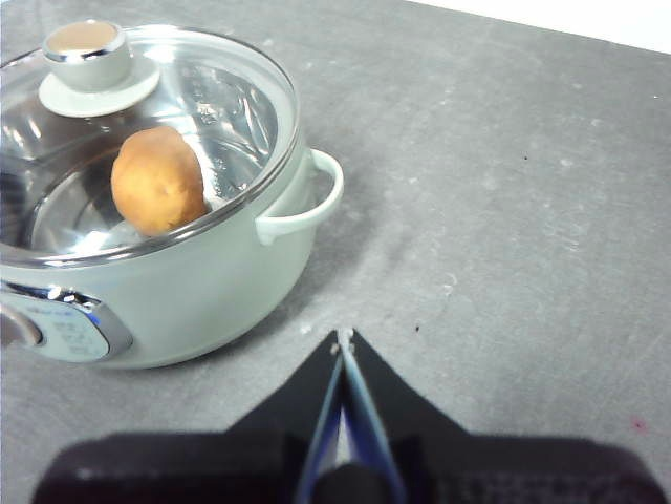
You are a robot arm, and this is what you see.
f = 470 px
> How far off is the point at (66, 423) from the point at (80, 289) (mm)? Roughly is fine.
131 millimeters.
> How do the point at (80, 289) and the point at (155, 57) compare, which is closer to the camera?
The point at (80, 289).
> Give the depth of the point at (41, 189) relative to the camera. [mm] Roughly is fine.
365 millimeters.
